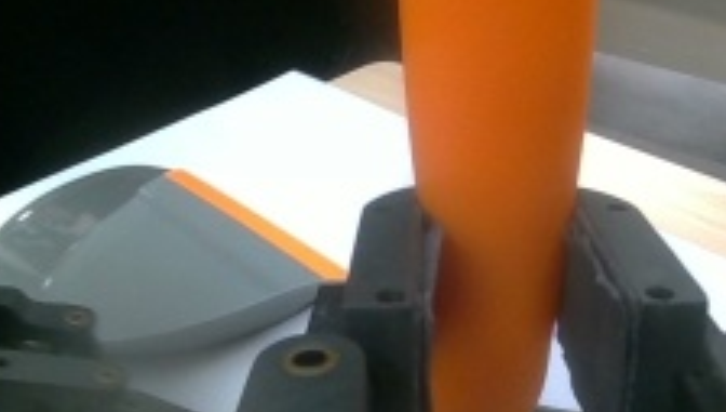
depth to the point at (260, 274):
39.2 cm
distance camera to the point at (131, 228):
44.4 cm
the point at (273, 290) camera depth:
38.0 cm
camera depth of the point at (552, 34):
8.0 cm
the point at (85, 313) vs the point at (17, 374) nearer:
The point at (17, 374)
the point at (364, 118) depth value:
53.7 cm
